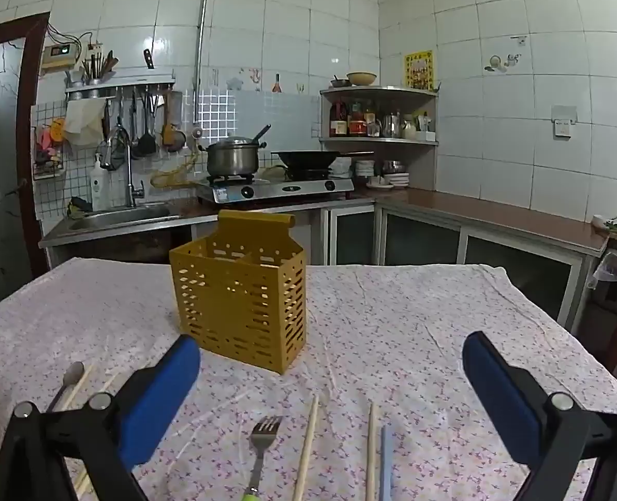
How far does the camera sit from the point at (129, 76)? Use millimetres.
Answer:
I'd say 1265 mm.
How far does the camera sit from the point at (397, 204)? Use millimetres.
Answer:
I'd say 1489 mm.
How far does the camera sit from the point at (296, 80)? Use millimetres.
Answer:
I'd say 1819 mm.
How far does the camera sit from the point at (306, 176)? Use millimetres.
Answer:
I'd say 1579 mm.
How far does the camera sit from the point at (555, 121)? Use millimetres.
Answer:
I'd say 1150 mm.
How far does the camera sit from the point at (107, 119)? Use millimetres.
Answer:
I'd say 1270 mm.
